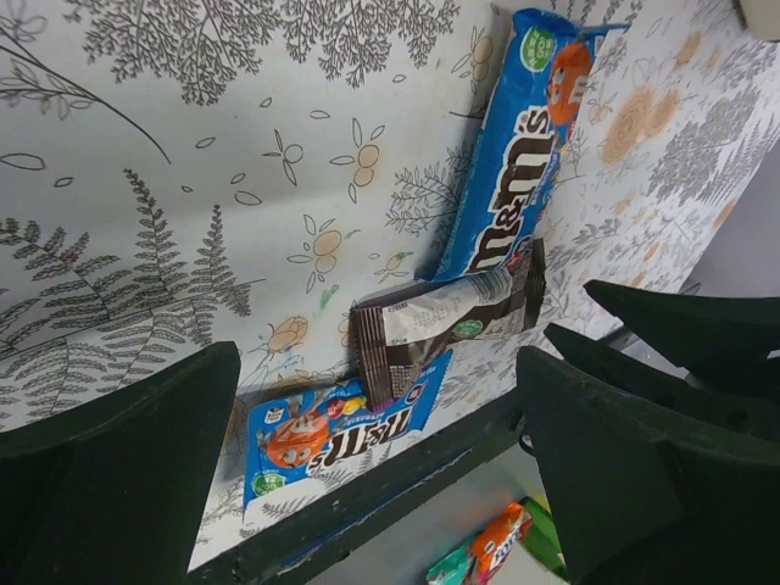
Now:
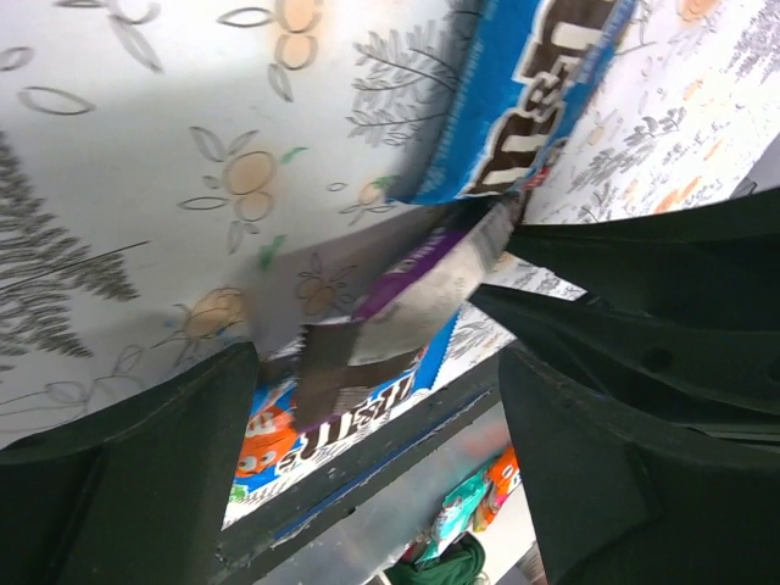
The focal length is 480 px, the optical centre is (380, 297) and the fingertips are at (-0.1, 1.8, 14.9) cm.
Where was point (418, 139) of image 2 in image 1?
[426, 230]
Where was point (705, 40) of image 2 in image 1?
[624, 174]
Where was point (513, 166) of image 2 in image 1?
[495, 255]
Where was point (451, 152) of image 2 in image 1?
[454, 249]
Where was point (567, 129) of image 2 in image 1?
[528, 230]
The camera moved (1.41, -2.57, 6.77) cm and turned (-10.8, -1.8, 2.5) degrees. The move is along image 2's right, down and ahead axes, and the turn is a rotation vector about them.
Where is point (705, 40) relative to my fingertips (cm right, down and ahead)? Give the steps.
Match in image 1: (624, 174)
Lens distortion: small
Without the rotation = (624, 174) rotated by (10.8, 1.8, -2.5) degrees = (654, 56)
Parallax in x = 654 - 705 = -51 px
Pixels from centre = 654 - 380 = 274 px
Depth = (focal length * move right - pixels from centre * move ahead) / parallax = (480 * 1.41 - 274 * 6.77) / (-51) = (676.8 - 1854.98) / (-51) = -1178.18 / (-51) = 23.1 cm
Right of the camera ≈ 15.8 cm
Down from the camera ≈ -12.5 cm
From the fingertips = (right, down, depth) - fingertips = (15.8, -12.5, 23.1) - (-0.1, 1.8, 14.9) = (15.9, -14.3, 8.2) cm
Between the fingers? no
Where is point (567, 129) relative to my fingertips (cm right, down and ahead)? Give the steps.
Match in image 1: (528, 230)
Lens distortion: small, but the parallax is too slight for a reliable depth
Estimated depth ≈ 14.3 cm
Right of the camera = (x - centre x) * depth / focal length = (567 - 380) * 14.3 / 480 = 5.6 cm
Down from the camera = (y - centre y) * depth / focal length = (129 - 297) * 14.3 / 480 = -5.0 cm
From the fingertips = (right, down, depth) - fingertips = (5.6, -5.0, 14.3) - (-0.1, 1.8, 14.9) = (5.7, -6.8, -0.6) cm
Between the fingers? no
